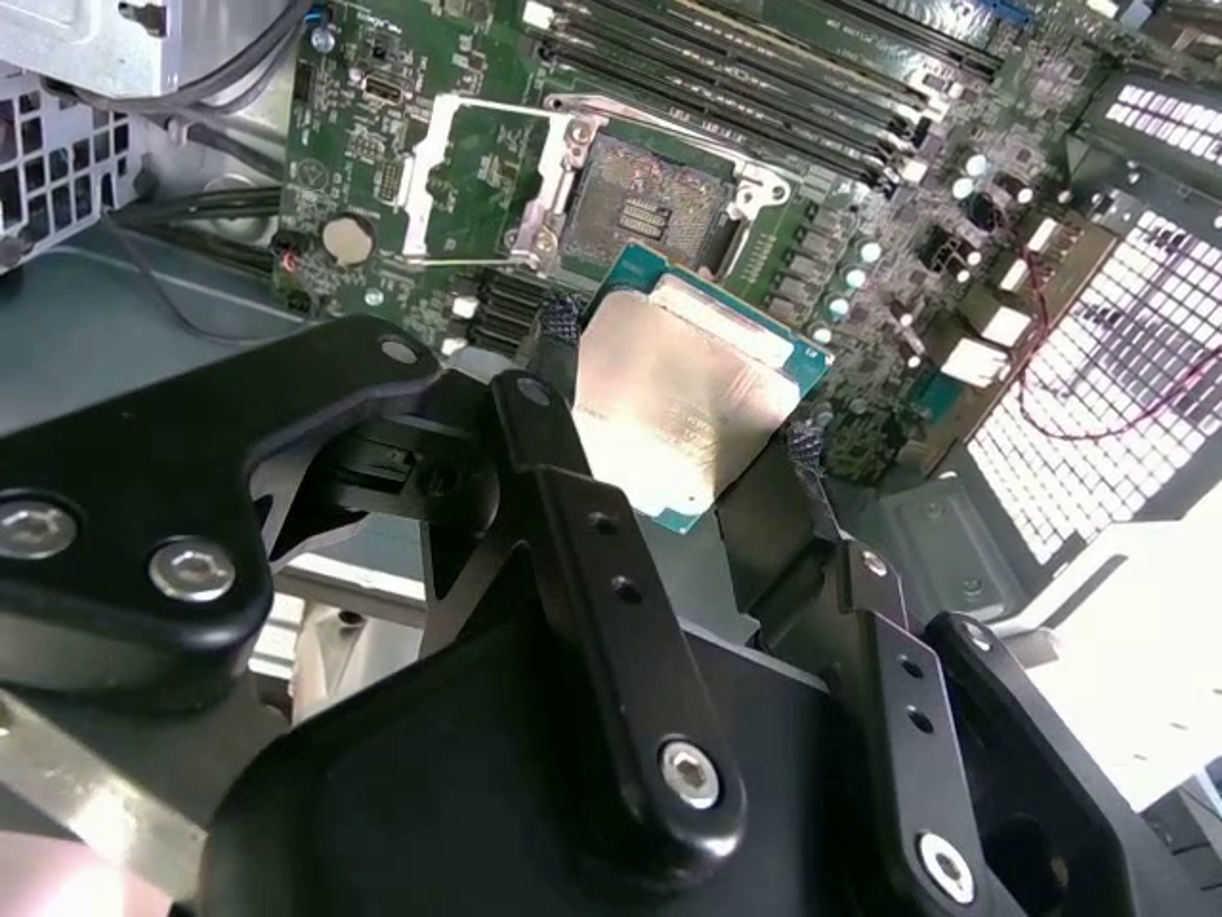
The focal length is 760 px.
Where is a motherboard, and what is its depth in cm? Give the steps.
Position in the image: (837, 161)
Opposite edges: (277, 241), (1012, 241)
Size in pixels = 1012 - 277 = 735 px
True size ~ 30.4 cm
Depth = focal length * true size / size in pixels = 760 * 30.4 / 735 = 31.4 cm
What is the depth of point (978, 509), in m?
0.31
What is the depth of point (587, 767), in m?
0.06
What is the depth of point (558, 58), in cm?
27.4
